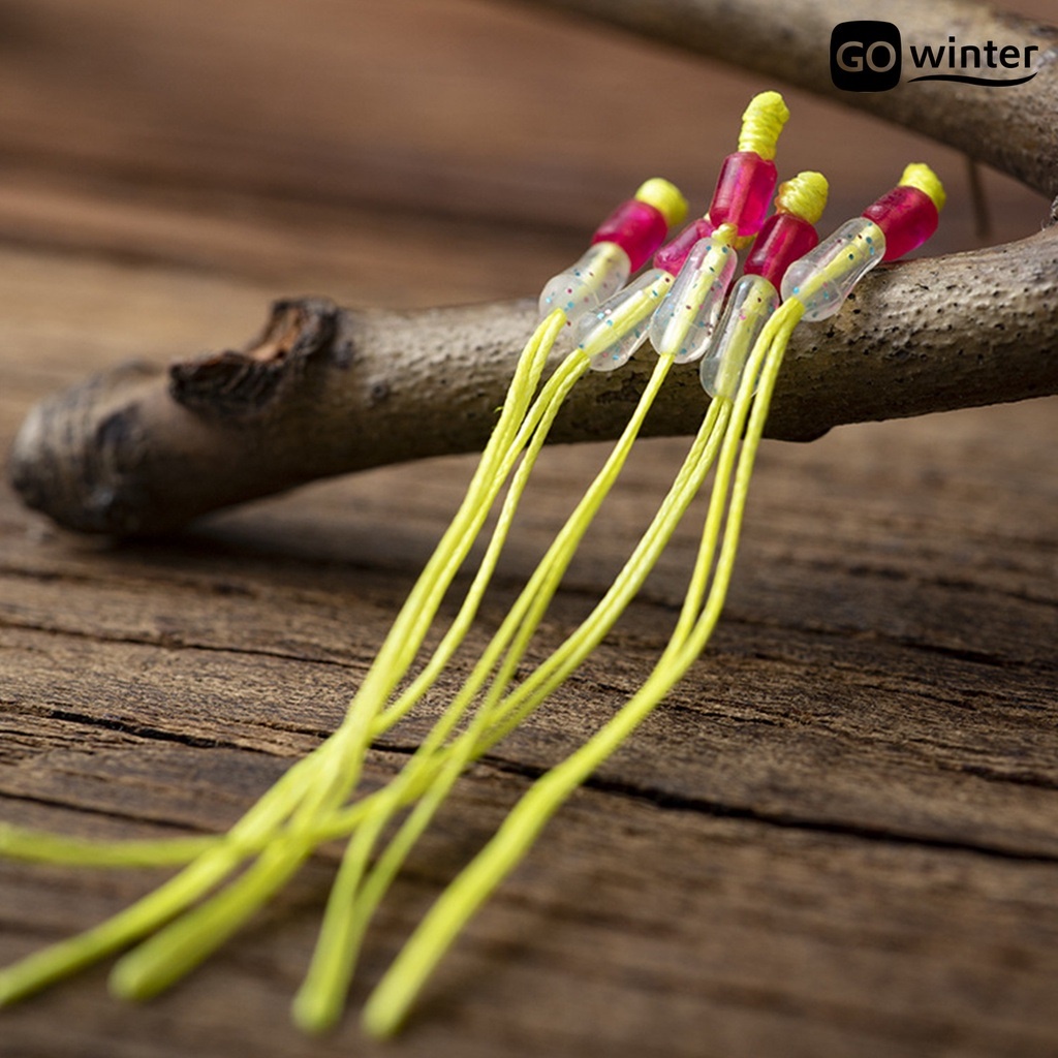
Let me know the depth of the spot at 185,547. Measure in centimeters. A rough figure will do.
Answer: 13
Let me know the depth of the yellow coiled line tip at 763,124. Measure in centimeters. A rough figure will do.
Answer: 10
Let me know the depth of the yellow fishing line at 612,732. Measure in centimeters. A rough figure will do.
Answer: 9
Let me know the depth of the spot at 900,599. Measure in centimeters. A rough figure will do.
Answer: 12
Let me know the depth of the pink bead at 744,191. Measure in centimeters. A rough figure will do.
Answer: 10
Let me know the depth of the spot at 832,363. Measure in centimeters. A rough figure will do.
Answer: 10
